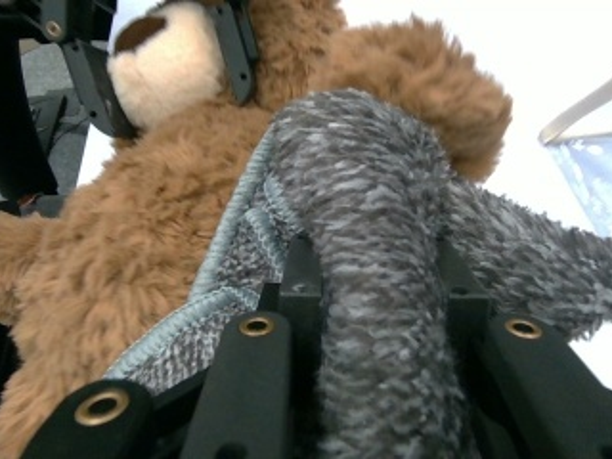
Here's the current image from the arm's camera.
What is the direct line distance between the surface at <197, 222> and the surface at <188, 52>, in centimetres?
Somewhere around 7.9 centimetres.
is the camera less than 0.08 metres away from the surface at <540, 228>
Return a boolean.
False
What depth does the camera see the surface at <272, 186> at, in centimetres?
Depth: 10.4 centimetres.
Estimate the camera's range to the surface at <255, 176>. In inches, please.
I'd estimate 4.5 inches.
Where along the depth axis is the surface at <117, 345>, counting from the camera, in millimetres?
Approximately 112 millimetres.
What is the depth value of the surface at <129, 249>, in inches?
I'd say 5.6 inches.
